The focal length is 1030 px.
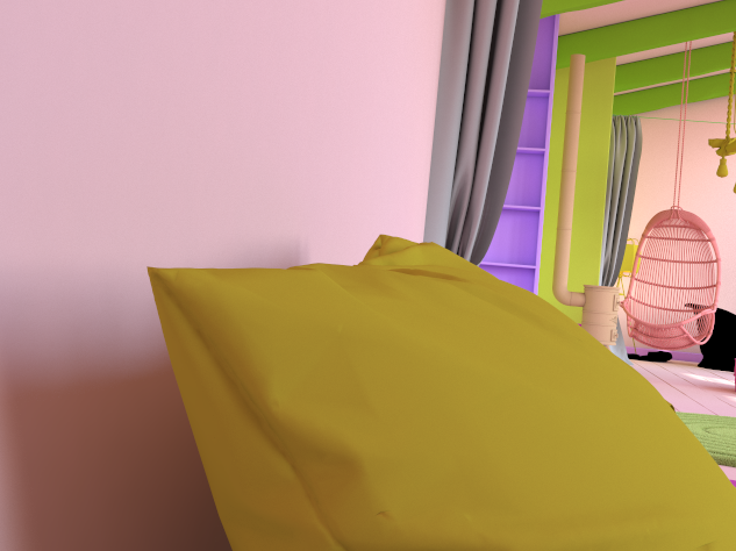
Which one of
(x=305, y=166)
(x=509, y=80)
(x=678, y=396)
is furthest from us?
(x=678, y=396)

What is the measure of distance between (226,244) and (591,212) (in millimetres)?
9568

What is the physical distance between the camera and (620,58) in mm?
11127

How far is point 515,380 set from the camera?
725 mm

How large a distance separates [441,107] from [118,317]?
3.07 m

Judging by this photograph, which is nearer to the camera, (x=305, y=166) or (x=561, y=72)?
(x=305, y=166)

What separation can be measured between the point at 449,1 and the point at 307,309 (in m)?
3.44

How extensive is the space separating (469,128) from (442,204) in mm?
309

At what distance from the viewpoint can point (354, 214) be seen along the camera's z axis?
6.97 feet

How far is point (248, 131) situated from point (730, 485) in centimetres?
66

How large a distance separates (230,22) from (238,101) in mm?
100

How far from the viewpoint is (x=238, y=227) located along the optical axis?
125cm

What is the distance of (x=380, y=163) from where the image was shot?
2462 millimetres

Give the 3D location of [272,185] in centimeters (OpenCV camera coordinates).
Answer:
(-13, -12, 140)

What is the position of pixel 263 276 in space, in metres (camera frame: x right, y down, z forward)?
(-0.07, 0.00, 0.64)

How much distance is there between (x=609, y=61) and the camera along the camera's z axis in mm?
10430

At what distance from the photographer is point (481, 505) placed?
67cm

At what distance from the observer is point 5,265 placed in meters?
0.67

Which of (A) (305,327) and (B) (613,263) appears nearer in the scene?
(A) (305,327)

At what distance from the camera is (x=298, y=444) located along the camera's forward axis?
0.63m

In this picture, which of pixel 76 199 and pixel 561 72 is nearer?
pixel 76 199

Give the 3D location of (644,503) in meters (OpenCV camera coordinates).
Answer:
(0.19, 0.16, 0.75)

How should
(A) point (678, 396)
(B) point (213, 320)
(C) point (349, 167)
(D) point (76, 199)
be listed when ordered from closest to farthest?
(B) point (213, 320) → (D) point (76, 199) → (C) point (349, 167) → (A) point (678, 396)
